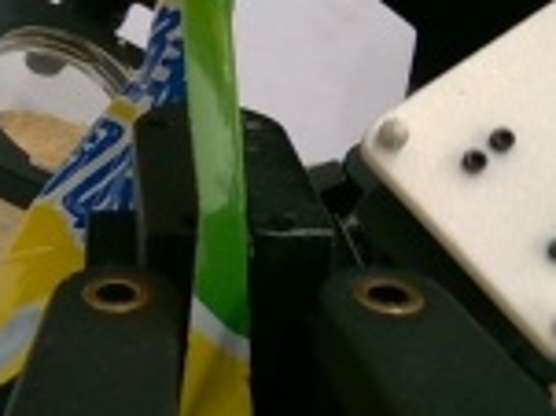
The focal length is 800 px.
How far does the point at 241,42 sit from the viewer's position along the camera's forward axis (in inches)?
17.54

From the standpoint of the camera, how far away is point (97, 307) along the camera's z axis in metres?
0.074

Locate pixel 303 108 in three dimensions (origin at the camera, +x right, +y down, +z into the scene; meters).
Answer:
(0.012, -0.055, 0.448)

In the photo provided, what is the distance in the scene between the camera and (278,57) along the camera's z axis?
1.504 feet

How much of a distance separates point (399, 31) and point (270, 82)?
0.141 m

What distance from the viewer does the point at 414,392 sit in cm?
6.7

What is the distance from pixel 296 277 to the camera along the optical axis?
86 millimetres

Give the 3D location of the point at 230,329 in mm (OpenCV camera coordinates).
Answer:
(-5, 12, 80)

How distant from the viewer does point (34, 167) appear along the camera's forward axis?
22.4 centimetres

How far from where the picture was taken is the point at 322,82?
47.1 cm

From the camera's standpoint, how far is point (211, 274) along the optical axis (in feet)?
0.262

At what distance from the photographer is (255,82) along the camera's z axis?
1.431ft

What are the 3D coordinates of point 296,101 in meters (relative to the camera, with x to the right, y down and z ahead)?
(0.008, -0.059, 0.449)
